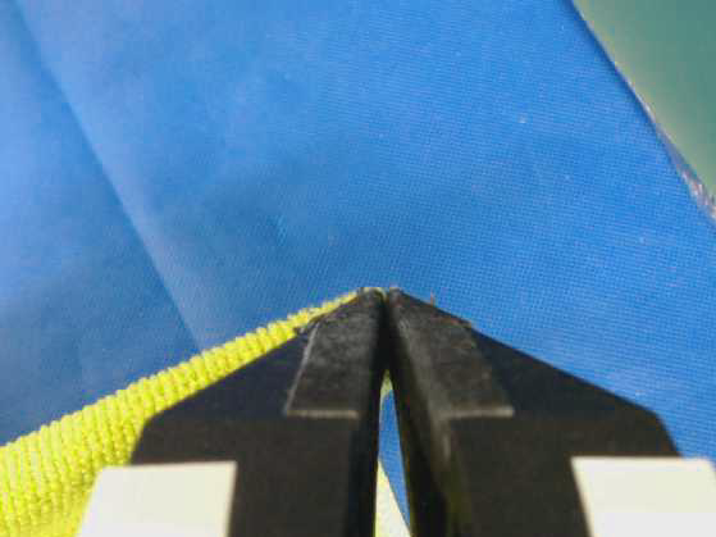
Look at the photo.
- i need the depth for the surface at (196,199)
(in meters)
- 0.283 meters
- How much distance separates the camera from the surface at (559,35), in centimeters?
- 30.2 centimeters
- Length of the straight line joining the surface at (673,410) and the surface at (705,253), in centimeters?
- 5.5 centimeters
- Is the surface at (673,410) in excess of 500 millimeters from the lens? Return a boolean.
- False
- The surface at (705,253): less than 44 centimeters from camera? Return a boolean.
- True
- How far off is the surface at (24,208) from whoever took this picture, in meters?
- 0.284 meters
